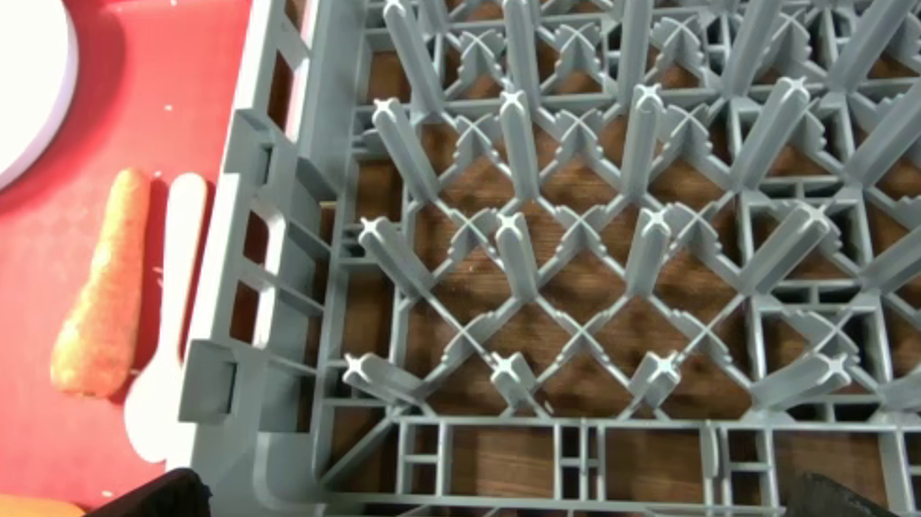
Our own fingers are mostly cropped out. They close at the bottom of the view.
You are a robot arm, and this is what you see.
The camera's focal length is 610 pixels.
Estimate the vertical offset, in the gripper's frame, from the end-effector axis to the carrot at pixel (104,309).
The up/down offset of the carrot at pixel (104,309) from the tool axis, in gripper coordinates, is 7.0 cm down.

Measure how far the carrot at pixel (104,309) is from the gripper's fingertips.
The gap from the gripper tips to the carrot at pixel (104,309) is around 29.0 cm.

